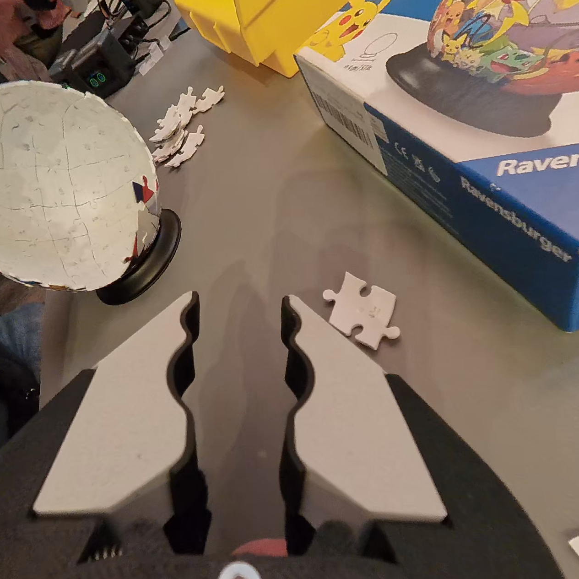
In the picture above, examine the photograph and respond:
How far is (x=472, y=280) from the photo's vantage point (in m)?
0.162

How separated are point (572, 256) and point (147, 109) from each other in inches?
18.43

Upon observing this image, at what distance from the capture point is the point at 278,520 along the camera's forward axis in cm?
13.8

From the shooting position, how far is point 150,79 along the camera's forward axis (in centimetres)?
50.0

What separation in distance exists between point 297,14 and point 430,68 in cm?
16.9

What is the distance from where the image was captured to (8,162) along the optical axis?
23.7 centimetres

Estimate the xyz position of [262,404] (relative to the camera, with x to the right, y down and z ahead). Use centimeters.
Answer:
(-1.4, 5.5, 16.9)

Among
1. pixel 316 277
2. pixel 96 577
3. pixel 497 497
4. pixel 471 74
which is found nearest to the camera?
pixel 96 577

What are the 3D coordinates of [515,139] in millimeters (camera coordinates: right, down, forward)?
(65, -43, 129)

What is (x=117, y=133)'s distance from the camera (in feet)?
0.844

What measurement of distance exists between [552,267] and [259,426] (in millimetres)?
121

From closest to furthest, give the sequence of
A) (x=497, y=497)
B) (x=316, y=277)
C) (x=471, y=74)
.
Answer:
(x=497, y=497)
(x=471, y=74)
(x=316, y=277)

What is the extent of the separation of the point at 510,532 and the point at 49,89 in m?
0.295

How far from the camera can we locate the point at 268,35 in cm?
28.5

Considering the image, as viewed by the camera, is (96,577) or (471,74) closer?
(96,577)

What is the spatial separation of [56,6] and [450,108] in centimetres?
38.3

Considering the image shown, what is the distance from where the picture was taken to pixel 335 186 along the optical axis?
0.228 m

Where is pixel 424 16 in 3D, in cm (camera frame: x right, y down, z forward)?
(5.4, -11.4, 18.4)

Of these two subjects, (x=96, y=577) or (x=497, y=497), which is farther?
(x=497, y=497)

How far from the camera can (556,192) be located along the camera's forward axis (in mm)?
113

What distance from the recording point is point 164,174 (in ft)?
1.112

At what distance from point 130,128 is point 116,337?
0.464 ft
